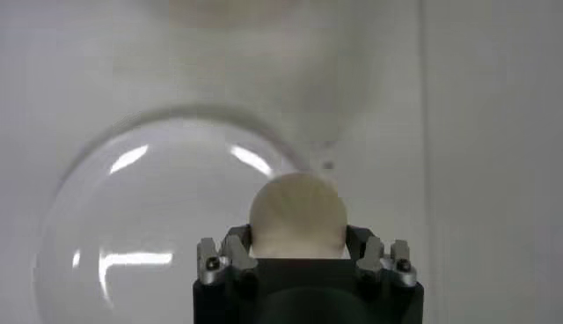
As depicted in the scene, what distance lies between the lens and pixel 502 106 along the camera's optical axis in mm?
425

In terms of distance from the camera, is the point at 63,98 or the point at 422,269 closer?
the point at 63,98

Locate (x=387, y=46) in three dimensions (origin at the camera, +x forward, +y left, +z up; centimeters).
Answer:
(40.0, -14.3, 16.3)

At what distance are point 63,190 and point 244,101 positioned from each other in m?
0.222

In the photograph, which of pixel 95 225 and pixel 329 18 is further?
pixel 329 18

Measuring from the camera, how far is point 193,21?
0.353 metres

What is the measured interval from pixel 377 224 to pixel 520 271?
0.230 meters

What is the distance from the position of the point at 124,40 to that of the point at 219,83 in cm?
12.0

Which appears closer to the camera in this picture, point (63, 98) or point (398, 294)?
point (398, 294)

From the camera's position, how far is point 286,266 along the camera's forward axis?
0.159 metres

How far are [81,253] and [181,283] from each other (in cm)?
11.4

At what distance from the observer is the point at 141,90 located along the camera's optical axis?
0.340 meters

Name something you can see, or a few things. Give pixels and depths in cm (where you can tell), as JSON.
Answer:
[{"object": "bun", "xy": [297, 214]}, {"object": "plate", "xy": [159, 220], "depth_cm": 33.5}]

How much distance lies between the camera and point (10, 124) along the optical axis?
0.315 meters

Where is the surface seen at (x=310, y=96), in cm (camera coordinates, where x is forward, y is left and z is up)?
(37.6, -3.3, 8.7)

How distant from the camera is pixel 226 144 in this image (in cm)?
34.8

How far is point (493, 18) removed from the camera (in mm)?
434

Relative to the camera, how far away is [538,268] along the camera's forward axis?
41.8 centimetres
